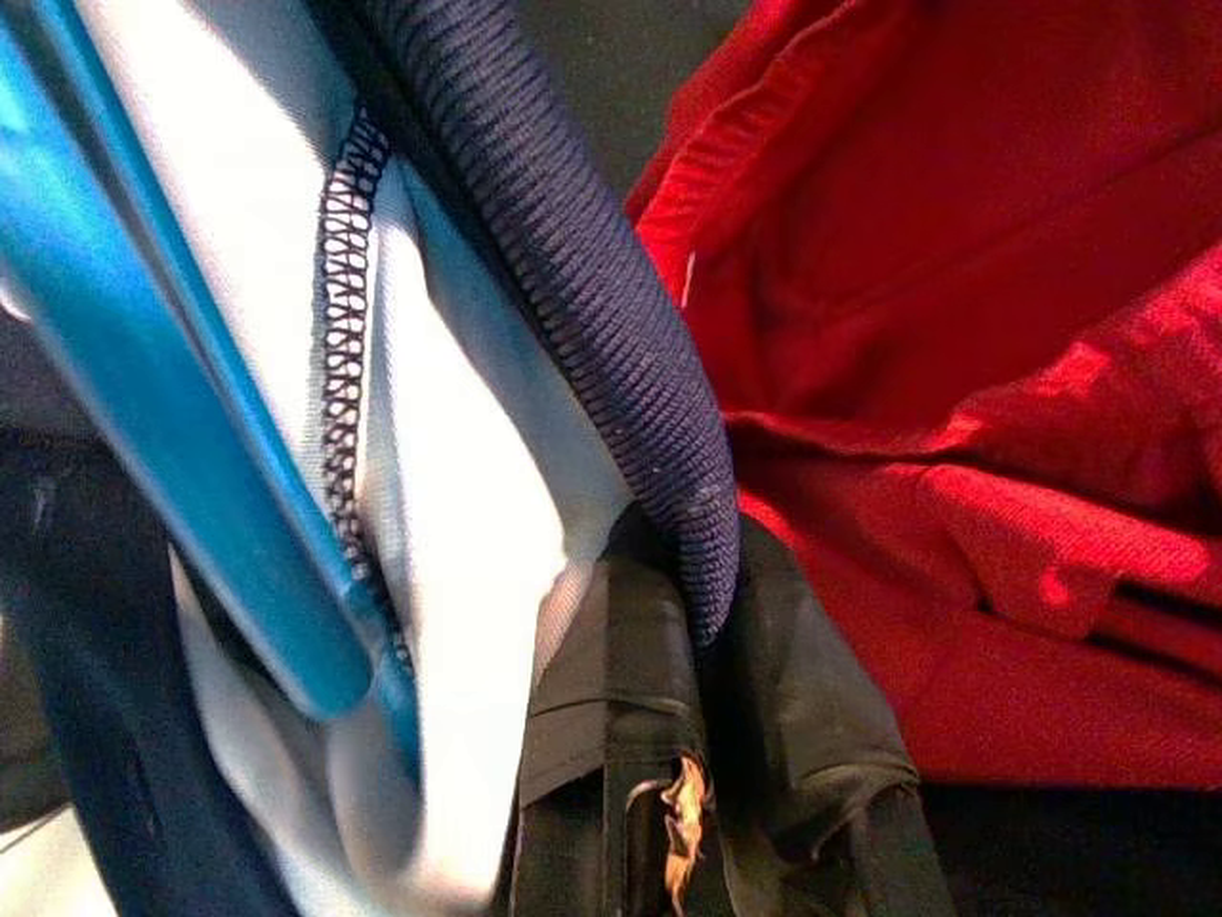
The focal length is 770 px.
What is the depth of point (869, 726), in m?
0.061
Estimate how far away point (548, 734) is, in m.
0.064
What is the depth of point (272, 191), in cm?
8.0
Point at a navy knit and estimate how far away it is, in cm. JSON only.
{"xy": [464, 62], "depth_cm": 6.5}
